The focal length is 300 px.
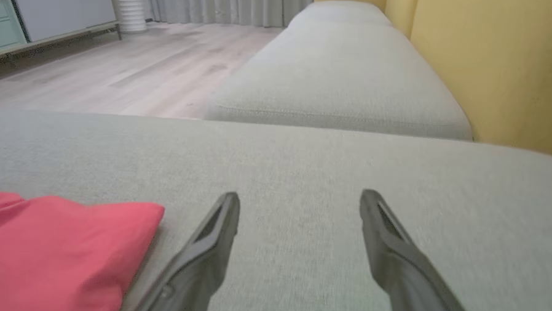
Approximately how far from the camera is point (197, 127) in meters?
0.44

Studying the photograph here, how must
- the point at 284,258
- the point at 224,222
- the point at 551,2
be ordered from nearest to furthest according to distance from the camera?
the point at 224,222
the point at 284,258
the point at 551,2

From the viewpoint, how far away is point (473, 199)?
0.29m

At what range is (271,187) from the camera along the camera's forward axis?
29.8 centimetres

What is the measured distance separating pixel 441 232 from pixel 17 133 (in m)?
0.54

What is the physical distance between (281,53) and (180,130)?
54.3 centimetres

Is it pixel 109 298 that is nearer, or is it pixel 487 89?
pixel 109 298

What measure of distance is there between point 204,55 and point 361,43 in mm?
1658

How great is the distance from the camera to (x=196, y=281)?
71 millimetres

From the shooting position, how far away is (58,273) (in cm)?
18.8

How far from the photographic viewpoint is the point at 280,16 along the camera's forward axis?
3557mm

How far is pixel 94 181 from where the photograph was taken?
0.32m

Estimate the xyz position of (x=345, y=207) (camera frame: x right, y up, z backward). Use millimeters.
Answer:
(64, -48, -273)

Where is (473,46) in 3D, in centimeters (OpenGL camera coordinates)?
(45.1, 25.0, -67.4)

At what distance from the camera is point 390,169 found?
0.33 m

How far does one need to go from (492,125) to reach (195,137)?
1.758 ft

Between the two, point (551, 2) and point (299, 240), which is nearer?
point (299, 240)

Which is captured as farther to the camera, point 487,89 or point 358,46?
point 358,46

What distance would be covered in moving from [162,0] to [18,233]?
163.18 inches

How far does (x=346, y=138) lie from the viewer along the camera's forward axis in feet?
1.34

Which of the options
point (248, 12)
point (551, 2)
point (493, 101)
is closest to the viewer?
point (551, 2)

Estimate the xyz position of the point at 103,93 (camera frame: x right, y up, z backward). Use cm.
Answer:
(-91.5, 32.5, -168.5)

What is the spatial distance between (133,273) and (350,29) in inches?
48.38
